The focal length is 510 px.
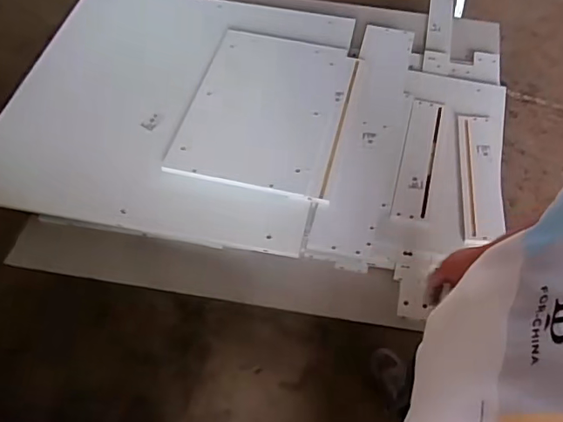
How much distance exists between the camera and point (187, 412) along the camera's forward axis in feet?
4.88

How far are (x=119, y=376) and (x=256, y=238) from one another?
0.64 m

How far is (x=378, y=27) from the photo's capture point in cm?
156.5

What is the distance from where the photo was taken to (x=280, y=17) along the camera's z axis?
1594 mm

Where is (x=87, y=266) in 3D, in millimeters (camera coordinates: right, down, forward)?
(-439, 128, 1233)

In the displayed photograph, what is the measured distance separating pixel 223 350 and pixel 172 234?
49.7 centimetres

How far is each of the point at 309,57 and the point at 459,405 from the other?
1.26 meters

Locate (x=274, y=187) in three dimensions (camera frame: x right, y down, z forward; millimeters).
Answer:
(-13, -56, 1219)

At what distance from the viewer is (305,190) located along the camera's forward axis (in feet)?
4.02

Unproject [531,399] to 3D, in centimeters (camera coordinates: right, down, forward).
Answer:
(13.4, 10.1, 25.9)

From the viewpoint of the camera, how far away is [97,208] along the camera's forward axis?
123.8 centimetres

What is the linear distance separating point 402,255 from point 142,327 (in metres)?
0.83

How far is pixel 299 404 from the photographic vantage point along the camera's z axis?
1.44 metres

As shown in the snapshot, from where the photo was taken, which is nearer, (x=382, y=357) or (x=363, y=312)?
(x=363, y=312)

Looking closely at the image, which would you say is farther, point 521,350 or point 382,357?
point 382,357

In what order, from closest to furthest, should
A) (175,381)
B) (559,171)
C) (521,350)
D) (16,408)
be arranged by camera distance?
1. (521,350)
2. (16,408)
3. (175,381)
4. (559,171)

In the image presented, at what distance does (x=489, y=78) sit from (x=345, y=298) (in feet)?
2.64

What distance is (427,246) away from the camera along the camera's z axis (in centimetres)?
117.7

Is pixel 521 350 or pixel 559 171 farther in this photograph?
pixel 559 171

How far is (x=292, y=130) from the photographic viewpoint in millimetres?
1347

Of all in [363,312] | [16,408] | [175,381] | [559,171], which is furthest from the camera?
[559,171]

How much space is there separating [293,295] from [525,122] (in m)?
1.27

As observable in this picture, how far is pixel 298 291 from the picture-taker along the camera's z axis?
119.8cm
